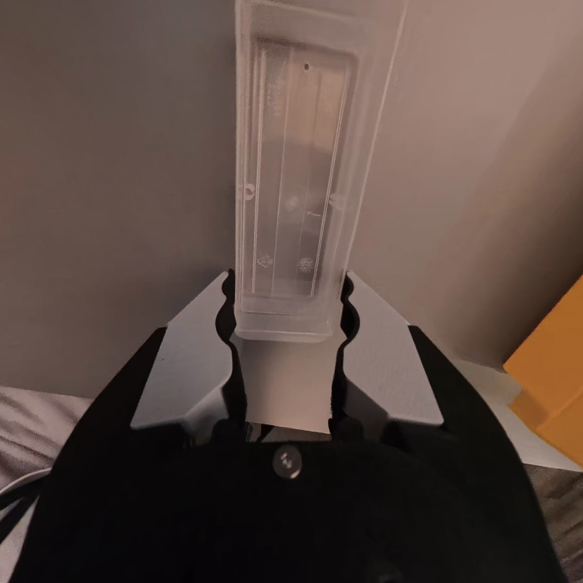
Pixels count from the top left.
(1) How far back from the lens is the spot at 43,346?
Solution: 17.4cm
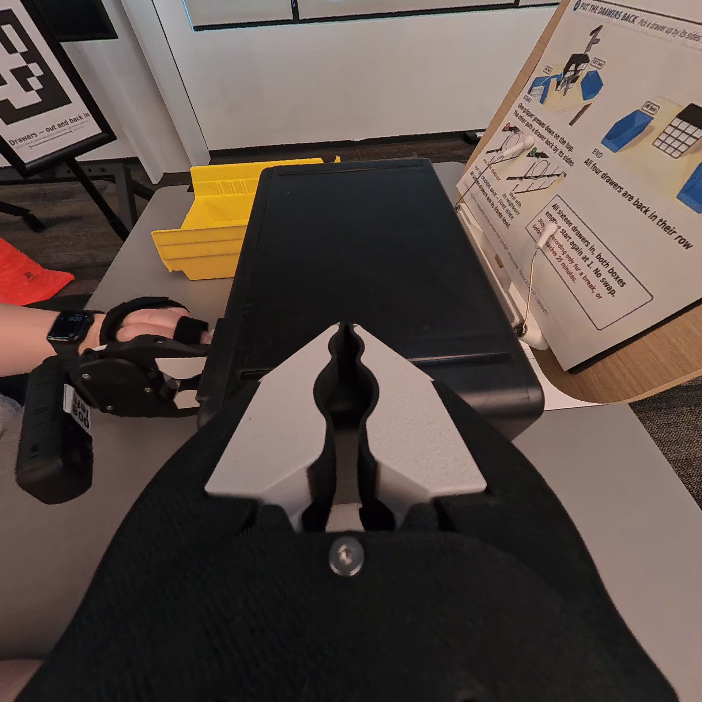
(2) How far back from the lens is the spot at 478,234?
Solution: 32.3cm
